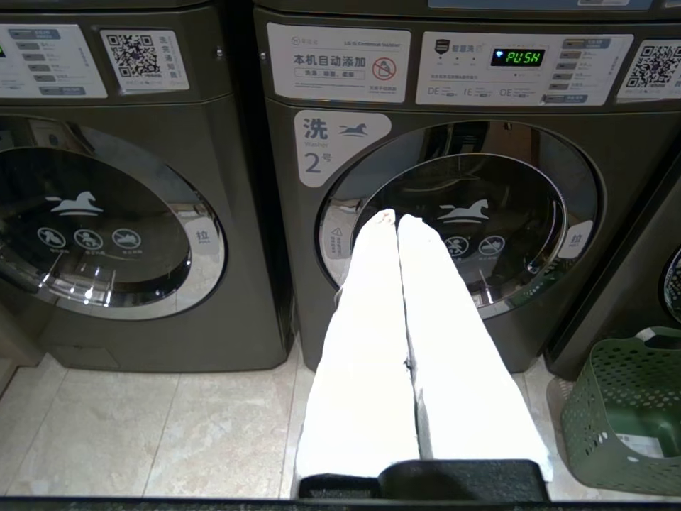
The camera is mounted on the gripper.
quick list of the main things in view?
washing machines, green basket, white gripper fingers, tiled floor

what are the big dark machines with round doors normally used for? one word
Laundry

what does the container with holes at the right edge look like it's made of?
It looks like it's made of plastic.

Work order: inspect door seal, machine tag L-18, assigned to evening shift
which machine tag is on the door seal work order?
The machine tag is L-18.

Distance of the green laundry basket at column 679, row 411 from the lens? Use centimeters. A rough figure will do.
119

